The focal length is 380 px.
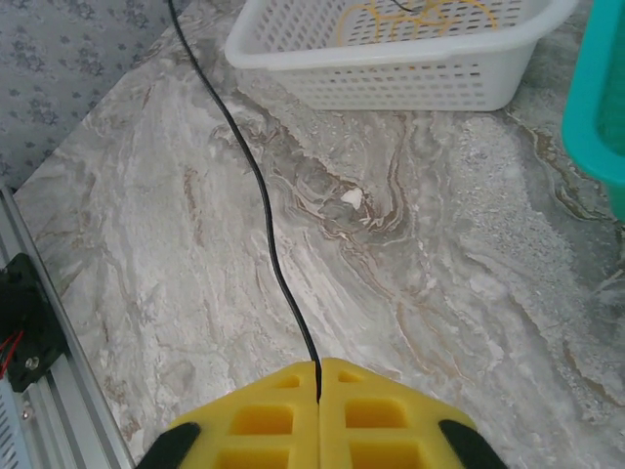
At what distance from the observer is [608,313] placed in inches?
8.90

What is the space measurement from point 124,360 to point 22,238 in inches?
12.51

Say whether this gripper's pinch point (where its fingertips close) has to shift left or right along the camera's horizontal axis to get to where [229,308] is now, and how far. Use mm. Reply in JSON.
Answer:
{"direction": "left", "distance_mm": 76}

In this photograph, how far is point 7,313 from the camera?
419 mm

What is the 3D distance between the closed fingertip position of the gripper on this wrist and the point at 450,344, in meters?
0.19

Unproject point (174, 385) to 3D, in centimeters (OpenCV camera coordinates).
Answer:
(-12.2, 13.2, 33.1)

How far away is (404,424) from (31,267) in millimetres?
573

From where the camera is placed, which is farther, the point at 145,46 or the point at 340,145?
the point at 145,46

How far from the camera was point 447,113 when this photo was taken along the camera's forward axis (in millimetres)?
335

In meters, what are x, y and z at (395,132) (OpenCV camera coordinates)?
(0.075, -0.094, 0.350)

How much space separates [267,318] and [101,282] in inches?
9.12

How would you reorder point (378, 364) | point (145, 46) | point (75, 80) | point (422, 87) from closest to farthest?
1. point (378, 364)
2. point (422, 87)
3. point (75, 80)
4. point (145, 46)

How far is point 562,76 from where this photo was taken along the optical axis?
0.30 m

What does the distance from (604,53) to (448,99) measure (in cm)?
12.7

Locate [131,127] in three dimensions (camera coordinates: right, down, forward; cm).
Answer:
(-26.6, -15.7, 55.3)

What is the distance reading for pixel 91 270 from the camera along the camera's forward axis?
1.474ft

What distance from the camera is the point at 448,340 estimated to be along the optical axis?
256 mm

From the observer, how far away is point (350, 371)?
0.272 feet

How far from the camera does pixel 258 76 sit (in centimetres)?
47.7

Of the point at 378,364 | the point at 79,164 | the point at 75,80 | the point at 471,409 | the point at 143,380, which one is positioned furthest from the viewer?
the point at 75,80

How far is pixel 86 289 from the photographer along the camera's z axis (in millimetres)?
438

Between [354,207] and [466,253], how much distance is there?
0.332 ft

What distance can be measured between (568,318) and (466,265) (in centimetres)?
6.9

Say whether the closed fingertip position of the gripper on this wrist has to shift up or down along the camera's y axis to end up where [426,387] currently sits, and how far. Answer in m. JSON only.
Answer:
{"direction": "down", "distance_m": 0.065}

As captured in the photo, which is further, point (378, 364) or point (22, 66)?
point (22, 66)

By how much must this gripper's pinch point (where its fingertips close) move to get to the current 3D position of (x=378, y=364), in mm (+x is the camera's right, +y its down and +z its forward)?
(44, 56, 175)

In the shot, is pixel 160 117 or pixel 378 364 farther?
pixel 160 117
